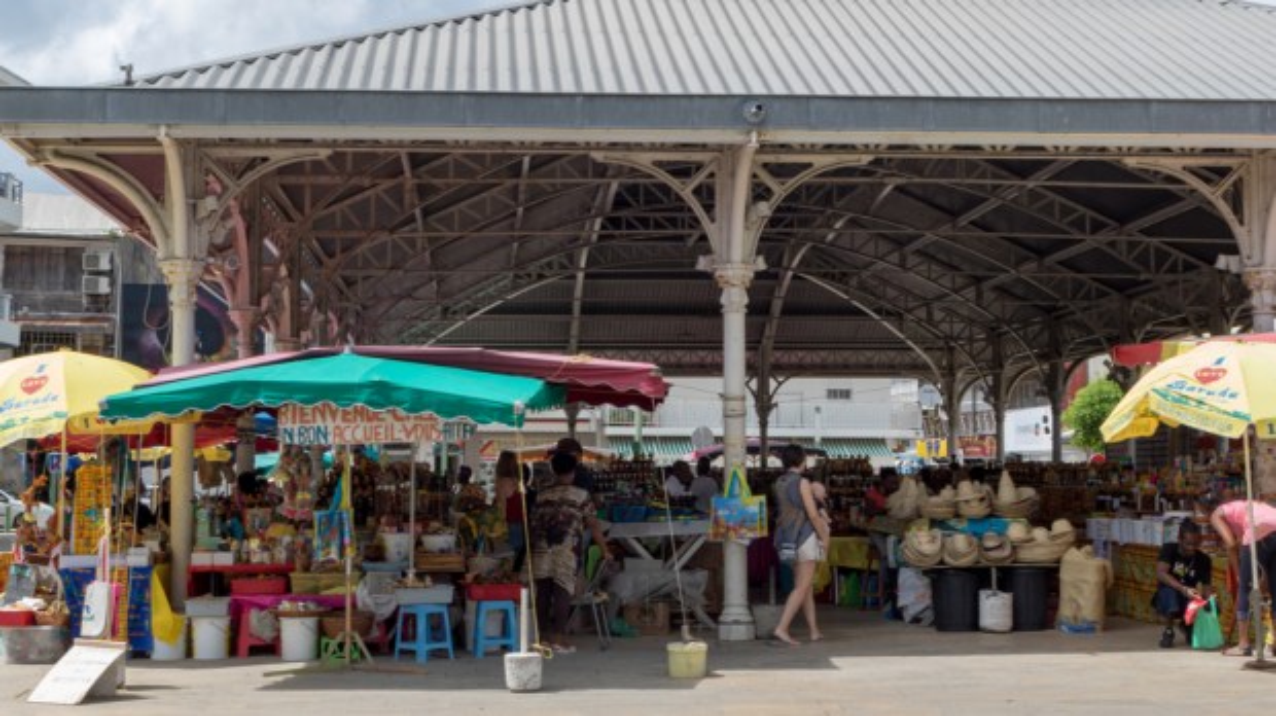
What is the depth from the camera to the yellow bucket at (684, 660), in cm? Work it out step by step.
Edge pixels: (666, 659), (708, 659)
Actual size parallel to the image plane ≈ 30.3 cm
Size in the image = 708 - 666 = 42 px
Focal length ≈ 1450 px
Depth = focal length × actual size / size in the image = 1450 × 30.3 / 42 = 1046.1 cm
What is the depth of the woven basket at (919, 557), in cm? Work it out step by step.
Edge pixels: (899, 552), (941, 559)
Actual size parallel to the image plane ≈ 39.1 cm
Size in the image = √((941 - 899)² + (559 - 552)²) = 43 px
Depth = focal length × actual size / size in the image = 1450 × 39.1 / 43 = 1318.5 cm
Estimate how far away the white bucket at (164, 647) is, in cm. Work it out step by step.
Edge pixels: (180, 615), (180, 660)
Actual size parallel to the image plane ≈ 36.3 cm
Size in the image = 660 - 615 = 45 px
Depth = focal length × actual size / size in the image = 1450 × 36.3 / 45 = 1169.7 cm
